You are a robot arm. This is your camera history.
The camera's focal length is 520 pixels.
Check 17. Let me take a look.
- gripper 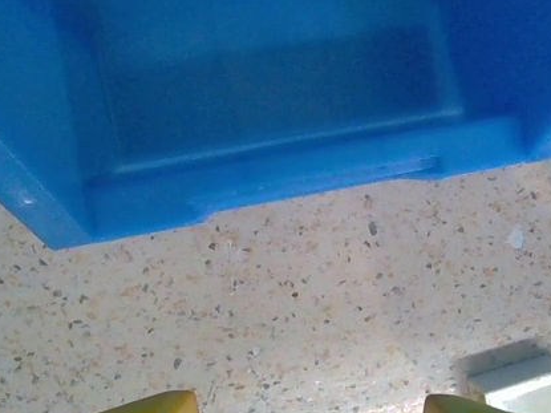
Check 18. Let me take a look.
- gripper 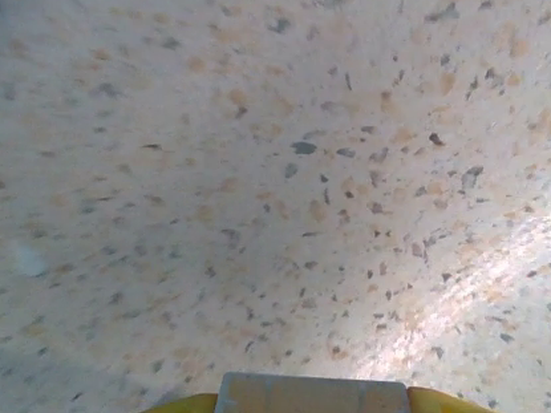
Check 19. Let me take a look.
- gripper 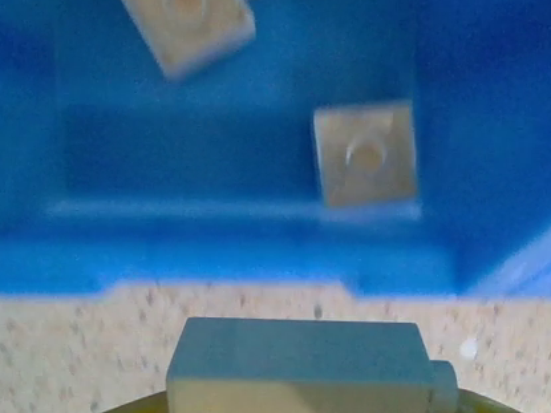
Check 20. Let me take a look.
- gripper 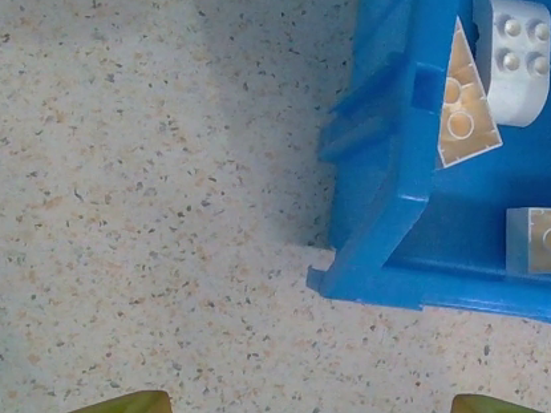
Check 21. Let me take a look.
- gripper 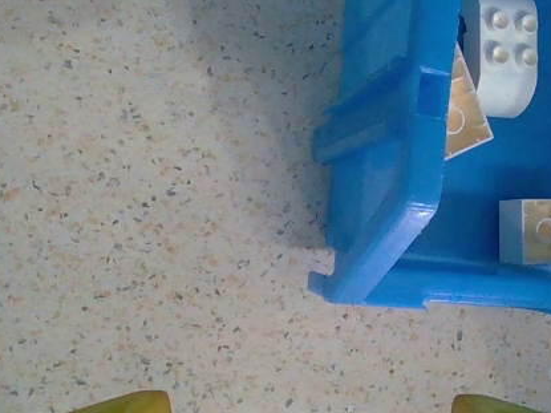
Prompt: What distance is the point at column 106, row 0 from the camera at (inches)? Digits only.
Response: 9.1

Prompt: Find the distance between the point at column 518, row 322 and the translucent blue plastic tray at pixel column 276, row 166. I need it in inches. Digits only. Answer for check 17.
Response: 5.6

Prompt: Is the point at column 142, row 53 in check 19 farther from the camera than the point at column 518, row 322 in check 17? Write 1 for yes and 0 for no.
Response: 0

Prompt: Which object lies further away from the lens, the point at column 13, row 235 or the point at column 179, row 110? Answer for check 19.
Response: point at column 179, row 110

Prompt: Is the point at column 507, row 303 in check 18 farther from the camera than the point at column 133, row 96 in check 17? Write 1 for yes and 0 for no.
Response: 0

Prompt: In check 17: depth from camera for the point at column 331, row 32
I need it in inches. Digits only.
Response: 7.7

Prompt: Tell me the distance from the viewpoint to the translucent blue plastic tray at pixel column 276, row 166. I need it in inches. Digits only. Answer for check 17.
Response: 5.8

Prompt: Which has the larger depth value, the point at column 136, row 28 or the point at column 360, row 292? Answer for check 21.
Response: point at column 136, row 28

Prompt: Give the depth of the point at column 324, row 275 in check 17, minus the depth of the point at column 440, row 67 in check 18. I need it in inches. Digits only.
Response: 3.8

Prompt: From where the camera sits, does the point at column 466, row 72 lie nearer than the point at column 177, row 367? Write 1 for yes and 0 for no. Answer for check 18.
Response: 1

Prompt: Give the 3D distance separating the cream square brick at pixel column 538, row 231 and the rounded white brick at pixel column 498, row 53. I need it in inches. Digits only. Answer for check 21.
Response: 3.4

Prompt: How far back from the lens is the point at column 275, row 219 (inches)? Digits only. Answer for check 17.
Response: 8.0

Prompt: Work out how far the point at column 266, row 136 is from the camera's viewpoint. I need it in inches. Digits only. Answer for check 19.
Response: 7.4

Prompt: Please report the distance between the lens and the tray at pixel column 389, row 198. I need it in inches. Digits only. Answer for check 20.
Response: 5.6

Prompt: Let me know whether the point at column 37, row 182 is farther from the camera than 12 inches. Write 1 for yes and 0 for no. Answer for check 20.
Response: 0

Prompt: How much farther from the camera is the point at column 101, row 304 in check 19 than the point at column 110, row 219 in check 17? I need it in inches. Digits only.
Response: 2.1

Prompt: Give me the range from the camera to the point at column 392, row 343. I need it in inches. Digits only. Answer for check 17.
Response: 8.4

